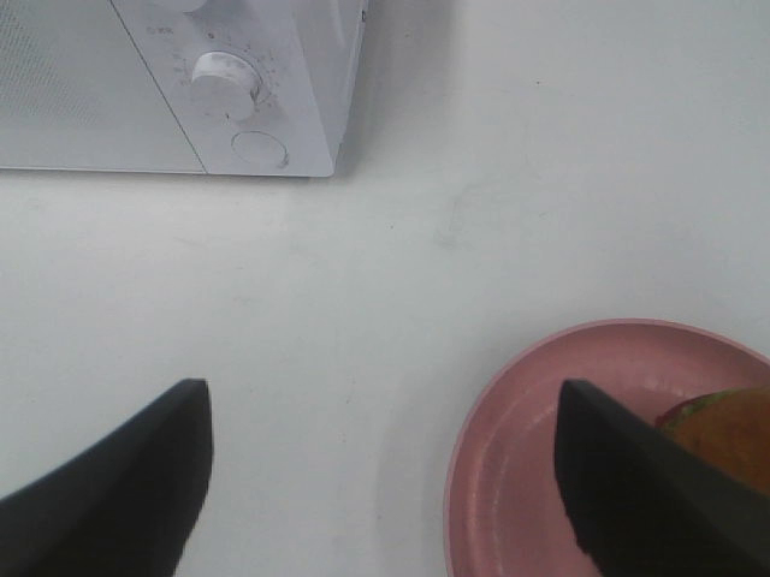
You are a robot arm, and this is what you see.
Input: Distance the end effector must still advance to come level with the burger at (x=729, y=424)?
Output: Roughly 9.9 centimeters.
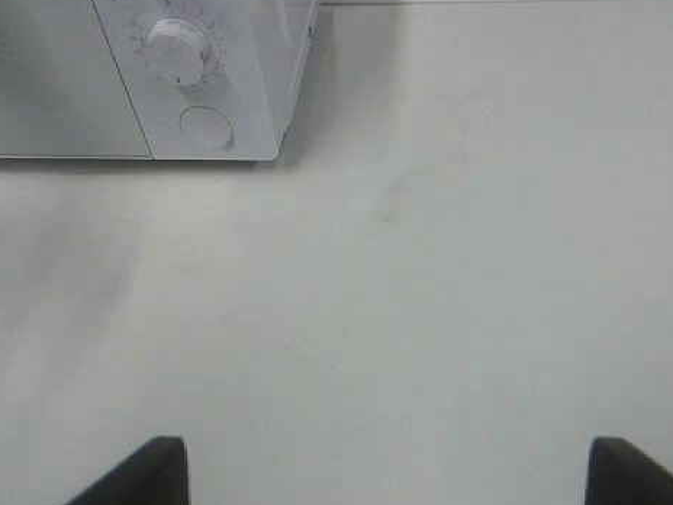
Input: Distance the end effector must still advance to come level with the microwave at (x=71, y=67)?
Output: Roughly 39.8 centimeters.
